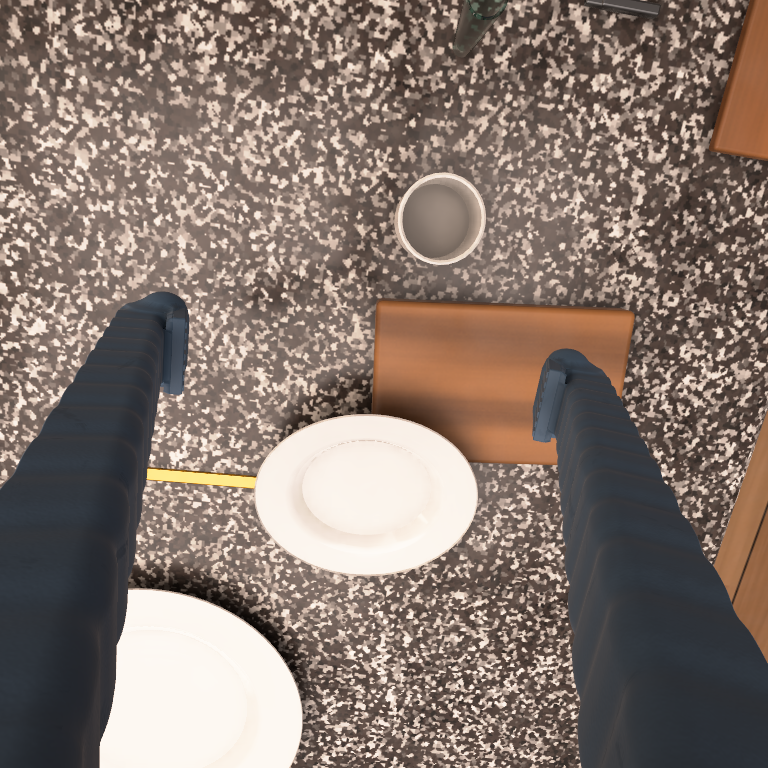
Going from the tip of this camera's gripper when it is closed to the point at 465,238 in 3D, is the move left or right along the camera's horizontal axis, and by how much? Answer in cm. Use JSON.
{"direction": "right", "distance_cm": 7.2}

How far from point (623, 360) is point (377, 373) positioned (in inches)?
7.58

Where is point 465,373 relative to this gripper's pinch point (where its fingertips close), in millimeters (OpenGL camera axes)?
(73, -4, -120)

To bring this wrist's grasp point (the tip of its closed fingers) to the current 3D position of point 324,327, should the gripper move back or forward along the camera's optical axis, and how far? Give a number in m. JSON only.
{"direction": "forward", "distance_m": 0.132}

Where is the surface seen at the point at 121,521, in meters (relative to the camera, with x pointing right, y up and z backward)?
(-0.048, -0.025, -0.099)

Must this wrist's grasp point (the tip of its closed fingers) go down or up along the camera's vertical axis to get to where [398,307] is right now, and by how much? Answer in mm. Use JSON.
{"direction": "up", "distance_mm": 45}

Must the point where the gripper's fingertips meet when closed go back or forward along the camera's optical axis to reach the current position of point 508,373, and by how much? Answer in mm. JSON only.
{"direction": "forward", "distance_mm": 121}

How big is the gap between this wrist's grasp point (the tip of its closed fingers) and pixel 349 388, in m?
0.148

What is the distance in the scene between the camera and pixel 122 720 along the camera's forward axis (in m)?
0.523

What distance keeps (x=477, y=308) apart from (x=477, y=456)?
12.0 centimetres

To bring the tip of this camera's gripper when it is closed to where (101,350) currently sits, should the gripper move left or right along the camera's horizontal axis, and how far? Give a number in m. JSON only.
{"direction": "left", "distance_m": 0.090}

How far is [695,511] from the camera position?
1.600 feet

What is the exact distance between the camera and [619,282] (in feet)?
1.417

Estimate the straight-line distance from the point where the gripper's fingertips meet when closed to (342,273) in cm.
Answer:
14.4

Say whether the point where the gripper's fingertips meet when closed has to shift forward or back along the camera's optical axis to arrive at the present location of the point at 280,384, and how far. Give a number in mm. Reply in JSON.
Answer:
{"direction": "forward", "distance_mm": 143}

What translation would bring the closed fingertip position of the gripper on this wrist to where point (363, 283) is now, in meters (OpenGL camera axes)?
(-0.006, 0.067, -0.123)

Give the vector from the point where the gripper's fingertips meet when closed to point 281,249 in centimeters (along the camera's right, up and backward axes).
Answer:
(-6.9, 9.1, -11.5)

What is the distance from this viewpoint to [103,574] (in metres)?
0.083

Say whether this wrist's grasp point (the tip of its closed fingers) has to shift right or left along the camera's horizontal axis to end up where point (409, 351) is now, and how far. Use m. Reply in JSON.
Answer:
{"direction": "right", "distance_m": 0.029}

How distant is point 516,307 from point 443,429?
11.1 cm
